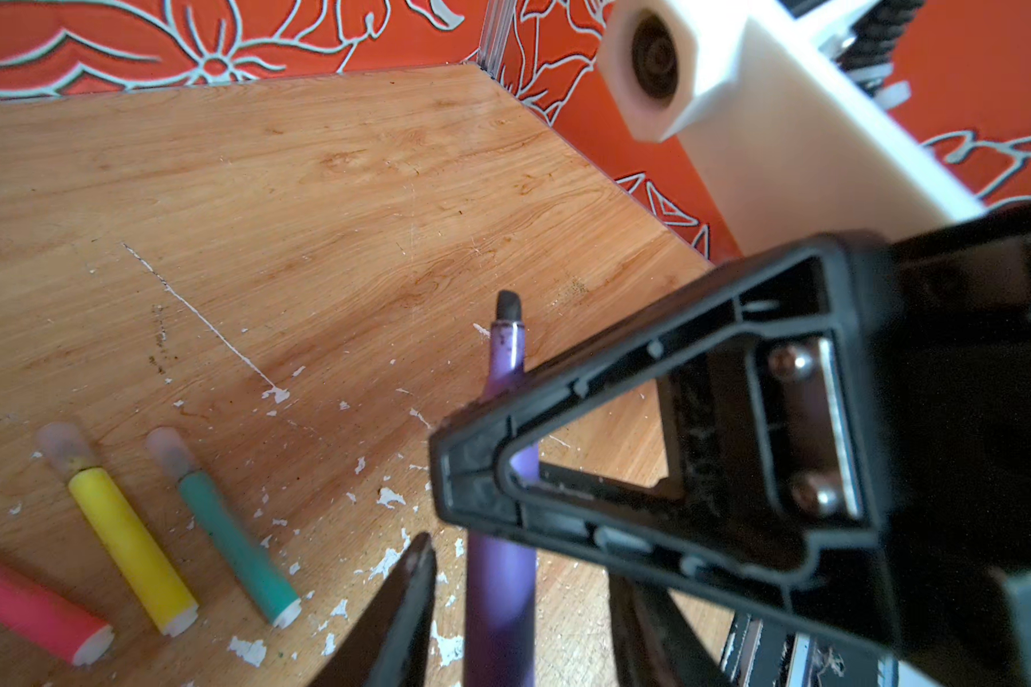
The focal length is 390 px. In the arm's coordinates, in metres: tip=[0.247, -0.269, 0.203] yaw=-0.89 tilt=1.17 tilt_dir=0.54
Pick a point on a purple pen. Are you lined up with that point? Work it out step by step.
Purple pen: at (500, 561)
Where the gripper would land if it went straight down: (512, 553)
Error right in the image ≈ -0.006 m
Error up in the image ≈ -0.004 m
Image right, in the arm's axes = (cos(yaw), sin(yaw)) = (cos(-0.89), sin(-0.89)) = (0.629, -0.777)
Image up, in the arm's axes = (-sin(yaw), cos(yaw)) = (0.777, 0.629)
Move = error right * image right + error up * image up = -0.006 * (0.629, -0.777) + (-0.004) * (0.777, 0.629) = (-0.007, 0.002) m
Target = tip + move = (0.247, -0.269) + (-0.007, 0.002) = (0.240, -0.267) m
Length of the move = sqrt((-0.007)^2 + 0.002^2) = 0.007 m
Lined up (within 0.02 m)? 0.007 < 0.02, so yes
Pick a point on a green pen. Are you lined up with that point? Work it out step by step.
Green pen: at (271, 592)
Where the gripper would land if it went straight down: (512, 553)
Error right in the image ≈ -0.081 m
Error up in the image ≈ 0.011 m (as if seen from straight overhead; perspective puts the point's pixel below the landing spot)
Image right, in the arm's axes = (cos(yaw), sin(yaw)) = (cos(-0.89), sin(-0.89)) = (0.629, -0.777)
Image up, in the arm's axes = (-sin(yaw), cos(yaw)) = (0.777, 0.629)
Move = error right * image right + error up * image up = -0.081 * (0.629, -0.777) + 0.011 * (0.777, 0.629) = (-0.042, 0.070) m
Target = tip + move = (0.247, -0.269) + (-0.042, 0.070) = (0.205, -0.199) m
Length of the move = sqrt((-0.042)^2 + 0.070^2) = 0.082 m
Lined up (within 0.02 m)? 0.082 >= 0.02, so no
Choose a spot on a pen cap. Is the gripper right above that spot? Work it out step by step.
Pen cap: at (168, 449)
Where the gripper would land if it went straight down: (512, 553)
Error right in the image ≈ -0.159 m
Error up in the image ≈ 0.076 m
Image right, in the arm's axes = (cos(yaw), sin(yaw)) = (cos(-0.89), sin(-0.89)) = (0.629, -0.777)
Image up, in the arm's axes = (-sin(yaw), cos(yaw)) = (0.777, 0.629)
Move = error right * image right + error up * image up = -0.159 * (0.629, -0.777) + 0.076 * (0.777, 0.629) = (-0.041, 0.171) m
Target = tip + move = (0.247, -0.269) + (-0.041, 0.171) = (0.206, -0.098) m
Length of the move = sqrt((-0.041)^2 + 0.171^2) = 0.176 m
Lined up (within 0.02 m)? 0.176 >= 0.02, so no
